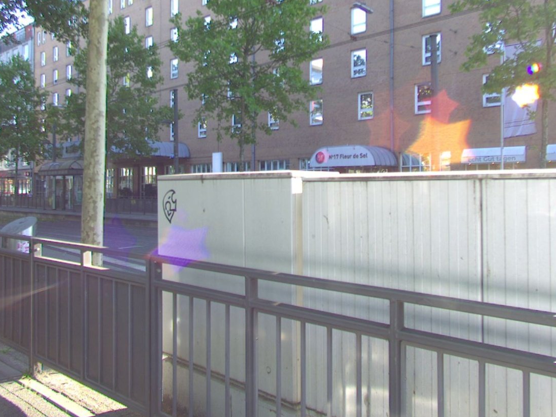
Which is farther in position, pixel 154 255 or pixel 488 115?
pixel 488 115

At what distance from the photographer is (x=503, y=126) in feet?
89.3

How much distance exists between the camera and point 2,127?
125 ft

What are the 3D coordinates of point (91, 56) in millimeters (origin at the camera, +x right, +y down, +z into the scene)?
(-1545, -1220, 4057)

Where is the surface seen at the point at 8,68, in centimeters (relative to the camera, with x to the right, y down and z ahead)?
(-2044, -1025, 3679)

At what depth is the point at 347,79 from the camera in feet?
109

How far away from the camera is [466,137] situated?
28440 mm

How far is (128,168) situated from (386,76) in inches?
1124

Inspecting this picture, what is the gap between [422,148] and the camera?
30.0 meters

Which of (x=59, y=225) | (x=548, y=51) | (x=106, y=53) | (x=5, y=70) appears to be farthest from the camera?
(x=5, y=70)

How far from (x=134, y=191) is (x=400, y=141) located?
27.9 metres

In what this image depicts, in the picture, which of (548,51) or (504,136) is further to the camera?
(504,136)

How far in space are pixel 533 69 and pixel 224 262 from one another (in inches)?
346

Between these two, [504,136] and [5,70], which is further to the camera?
[5,70]

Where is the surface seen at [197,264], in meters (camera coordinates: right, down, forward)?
(-1.77, 1.18, 10.99)

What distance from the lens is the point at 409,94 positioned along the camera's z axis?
1197 inches

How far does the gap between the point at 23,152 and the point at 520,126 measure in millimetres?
33402

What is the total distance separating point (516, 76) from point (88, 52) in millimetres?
13034

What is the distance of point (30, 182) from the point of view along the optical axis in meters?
64.2

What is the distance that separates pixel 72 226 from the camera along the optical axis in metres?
23.6

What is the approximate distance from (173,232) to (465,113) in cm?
1774

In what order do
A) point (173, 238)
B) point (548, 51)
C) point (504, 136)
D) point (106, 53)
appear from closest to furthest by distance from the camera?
point (106, 53) → point (548, 51) → point (173, 238) → point (504, 136)

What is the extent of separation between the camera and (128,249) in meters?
13.6
